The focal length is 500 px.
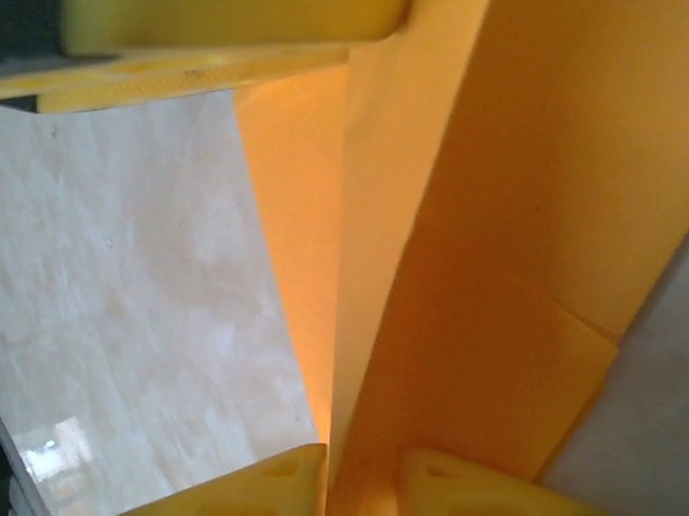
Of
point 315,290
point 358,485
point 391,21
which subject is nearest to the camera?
point 391,21

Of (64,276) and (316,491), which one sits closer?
(316,491)

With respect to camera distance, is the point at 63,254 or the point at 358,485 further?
the point at 63,254

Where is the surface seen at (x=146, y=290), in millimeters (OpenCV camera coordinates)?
(-63, 11, 162)

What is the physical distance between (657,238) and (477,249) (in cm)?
2.4

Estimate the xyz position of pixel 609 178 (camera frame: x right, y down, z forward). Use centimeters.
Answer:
(3.6, -1.1, 6.7)

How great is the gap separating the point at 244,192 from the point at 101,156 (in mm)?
80

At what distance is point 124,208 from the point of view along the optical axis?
167 millimetres

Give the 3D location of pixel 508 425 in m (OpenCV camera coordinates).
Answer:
(0.026, 0.026, 0.076)

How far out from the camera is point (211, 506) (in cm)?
6.9

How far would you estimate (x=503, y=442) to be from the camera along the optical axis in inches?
3.04

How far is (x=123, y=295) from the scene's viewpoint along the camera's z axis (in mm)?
174

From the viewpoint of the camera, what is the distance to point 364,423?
0.085 metres

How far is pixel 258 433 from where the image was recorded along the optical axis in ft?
0.424

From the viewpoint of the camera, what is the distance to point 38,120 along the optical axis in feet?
0.686

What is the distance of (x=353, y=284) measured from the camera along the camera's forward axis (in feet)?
0.299

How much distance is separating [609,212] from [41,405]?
0.272 metres

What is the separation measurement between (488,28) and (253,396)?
100 millimetres

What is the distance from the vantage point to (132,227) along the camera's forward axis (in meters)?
0.165

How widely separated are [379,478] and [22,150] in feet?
0.730

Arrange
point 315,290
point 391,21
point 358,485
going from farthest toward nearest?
point 315,290 → point 358,485 → point 391,21

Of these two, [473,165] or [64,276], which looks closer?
[473,165]

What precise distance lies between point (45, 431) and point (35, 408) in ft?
0.049
